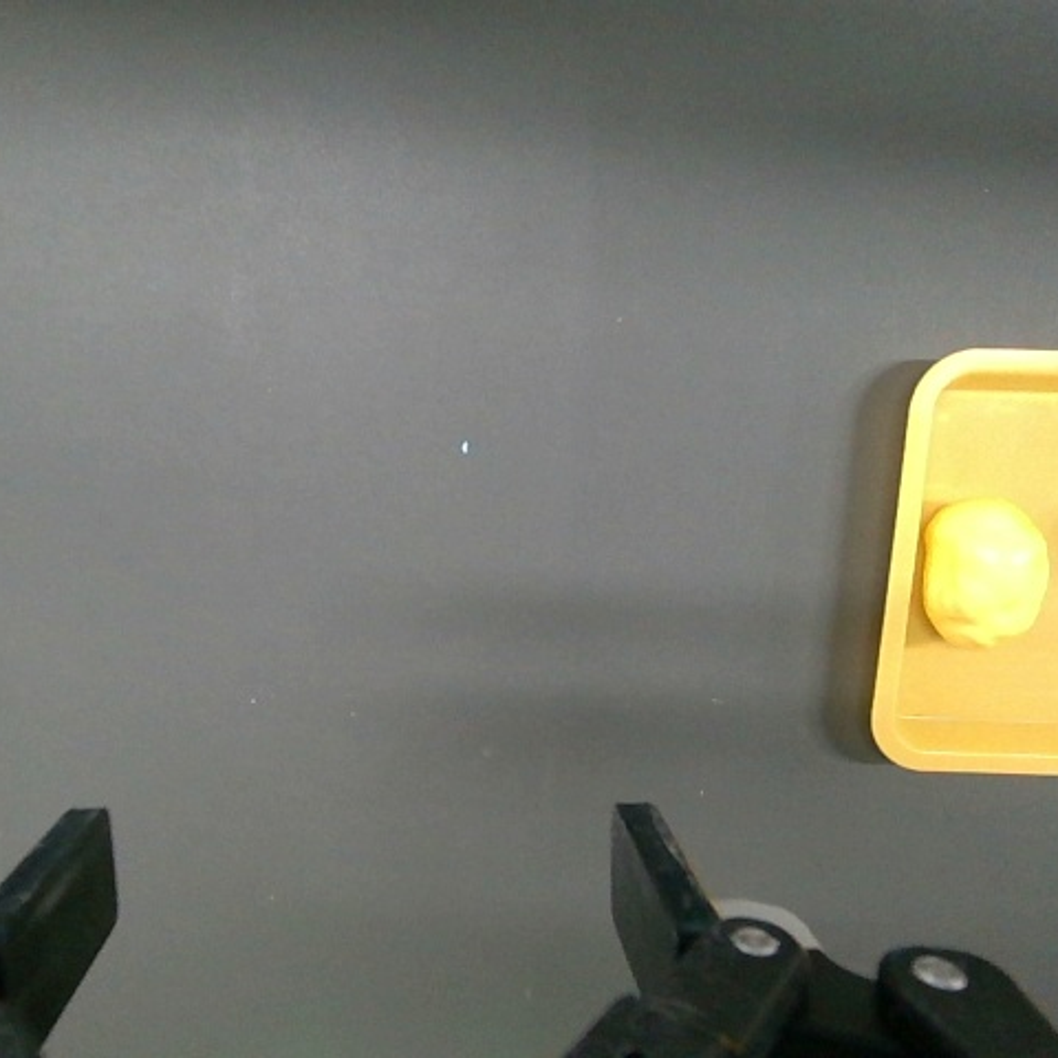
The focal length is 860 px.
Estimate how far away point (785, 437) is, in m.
0.536
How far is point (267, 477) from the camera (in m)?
0.548
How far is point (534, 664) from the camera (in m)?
0.566
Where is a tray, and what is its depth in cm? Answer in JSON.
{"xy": [1008, 739], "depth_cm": 55.3}
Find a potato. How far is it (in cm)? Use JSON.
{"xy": [984, 569], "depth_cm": 49.2}
